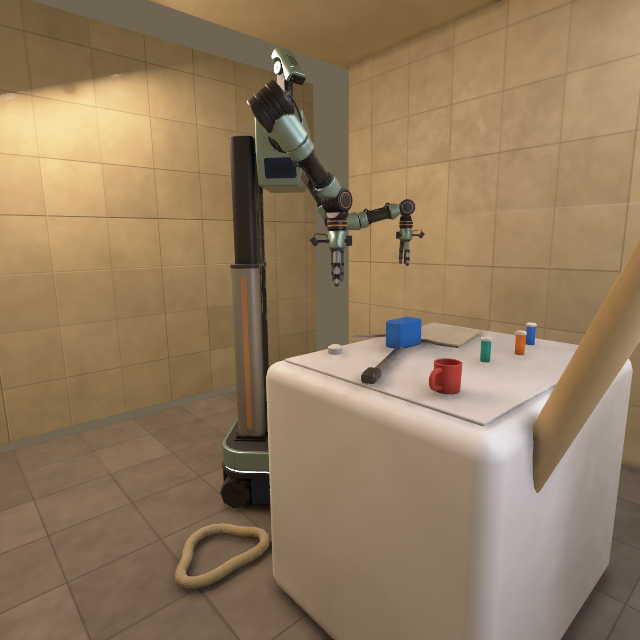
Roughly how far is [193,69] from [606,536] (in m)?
3.134

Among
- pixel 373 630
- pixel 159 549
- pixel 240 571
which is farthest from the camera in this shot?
pixel 159 549

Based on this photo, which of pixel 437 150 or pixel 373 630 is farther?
pixel 437 150

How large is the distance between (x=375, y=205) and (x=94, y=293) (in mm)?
1856

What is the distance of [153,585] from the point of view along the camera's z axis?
4.451 feet

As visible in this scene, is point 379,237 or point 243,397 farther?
point 379,237

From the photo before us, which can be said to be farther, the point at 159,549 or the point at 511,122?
the point at 511,122

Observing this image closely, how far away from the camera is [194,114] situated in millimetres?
2784

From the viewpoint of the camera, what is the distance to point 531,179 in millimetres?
2181

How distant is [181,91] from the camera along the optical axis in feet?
8.895

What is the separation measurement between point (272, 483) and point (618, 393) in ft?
3.257

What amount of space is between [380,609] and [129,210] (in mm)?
2443

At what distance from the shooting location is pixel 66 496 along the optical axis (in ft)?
6.034

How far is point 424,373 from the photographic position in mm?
1075

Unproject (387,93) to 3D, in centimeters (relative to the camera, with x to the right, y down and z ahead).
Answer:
(43.1, -144.5, 276.6)

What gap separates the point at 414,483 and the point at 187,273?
238.2 centimetres

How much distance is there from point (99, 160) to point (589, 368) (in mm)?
2624

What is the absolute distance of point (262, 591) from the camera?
4.358 ft

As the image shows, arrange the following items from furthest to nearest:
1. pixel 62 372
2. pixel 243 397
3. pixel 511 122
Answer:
pixel 62 372 > pixel 511 122 > pixel 243 397

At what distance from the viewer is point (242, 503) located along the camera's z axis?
1.731 meters

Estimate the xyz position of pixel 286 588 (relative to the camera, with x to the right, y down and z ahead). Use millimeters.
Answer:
(-99, 791, 1278)

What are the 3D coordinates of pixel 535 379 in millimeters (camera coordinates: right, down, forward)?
(507, 140, 1020)

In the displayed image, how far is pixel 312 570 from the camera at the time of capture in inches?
45.83
